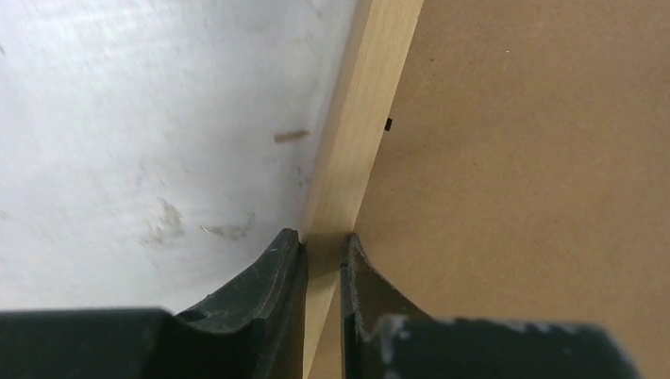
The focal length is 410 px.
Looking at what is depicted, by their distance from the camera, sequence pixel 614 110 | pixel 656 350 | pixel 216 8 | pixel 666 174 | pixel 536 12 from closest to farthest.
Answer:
pixel 216 8, pixel 536 12, pixel 614 110, pixel 666 174, pixel 656 350

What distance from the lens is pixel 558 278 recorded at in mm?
194

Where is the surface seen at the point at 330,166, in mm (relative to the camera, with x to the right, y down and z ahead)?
(-1, -8, 137)

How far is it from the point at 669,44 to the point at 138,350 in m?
0.20

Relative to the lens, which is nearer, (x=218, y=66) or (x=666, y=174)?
(x=218, y=66)

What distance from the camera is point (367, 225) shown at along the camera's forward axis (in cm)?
15.9

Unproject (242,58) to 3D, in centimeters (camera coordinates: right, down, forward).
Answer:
(-2.9, -4.0, 12.5)

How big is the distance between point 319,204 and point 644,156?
0.14 m

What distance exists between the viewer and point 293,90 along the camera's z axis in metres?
0.13

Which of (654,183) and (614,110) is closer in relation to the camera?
(614,110)

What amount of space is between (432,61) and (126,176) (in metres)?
0.11

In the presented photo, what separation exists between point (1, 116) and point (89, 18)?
39mm

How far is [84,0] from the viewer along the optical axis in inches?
4.34

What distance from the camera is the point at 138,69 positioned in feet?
0.40

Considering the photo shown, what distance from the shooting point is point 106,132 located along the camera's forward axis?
12.6 cm

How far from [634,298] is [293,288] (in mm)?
203

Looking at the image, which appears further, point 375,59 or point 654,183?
point 654,183

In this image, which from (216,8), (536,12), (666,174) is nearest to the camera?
(216,8)

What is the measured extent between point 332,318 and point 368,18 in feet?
0.38

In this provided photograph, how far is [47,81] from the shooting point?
11.6 cm

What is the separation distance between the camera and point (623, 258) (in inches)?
7.78

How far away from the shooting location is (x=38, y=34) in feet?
0.36

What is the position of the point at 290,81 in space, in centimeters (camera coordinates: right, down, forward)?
(-1.4, -3.5, 13.2)
